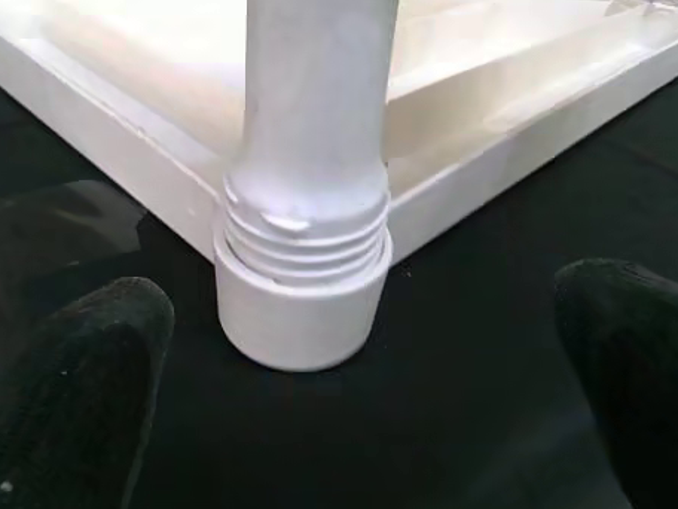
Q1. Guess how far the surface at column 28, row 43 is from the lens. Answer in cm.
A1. approximately 29.6 centimetres

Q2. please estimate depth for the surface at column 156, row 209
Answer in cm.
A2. approximately 22.3 centimetres

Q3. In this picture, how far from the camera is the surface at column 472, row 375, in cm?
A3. approximately 18.7 centimetres

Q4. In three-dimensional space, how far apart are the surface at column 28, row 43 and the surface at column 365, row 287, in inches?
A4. approximately 9.5 inches

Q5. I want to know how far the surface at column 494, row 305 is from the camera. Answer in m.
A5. approximately 0.215 metres

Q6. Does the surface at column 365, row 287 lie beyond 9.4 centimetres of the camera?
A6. yes

